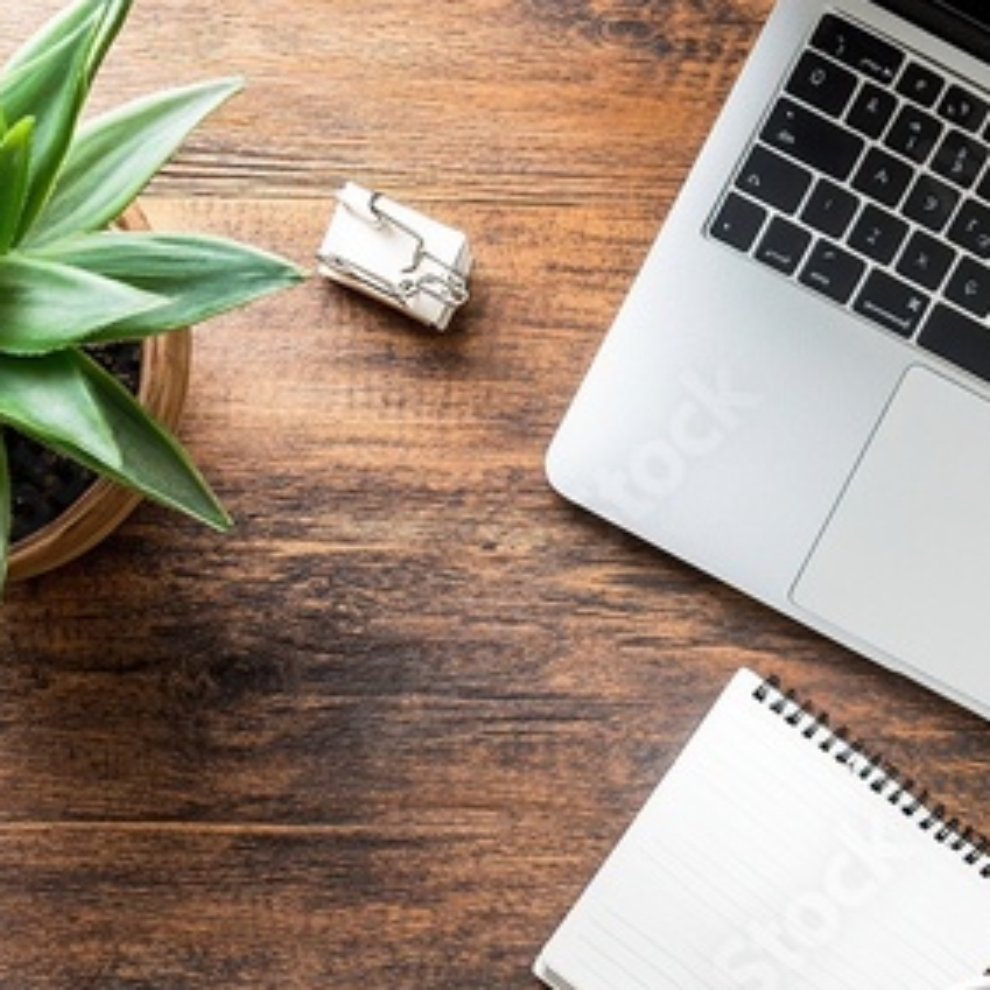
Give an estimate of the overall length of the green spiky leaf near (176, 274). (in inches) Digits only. 2.9
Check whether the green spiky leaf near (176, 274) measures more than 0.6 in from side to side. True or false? true
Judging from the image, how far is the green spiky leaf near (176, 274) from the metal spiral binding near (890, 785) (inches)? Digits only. 12.7
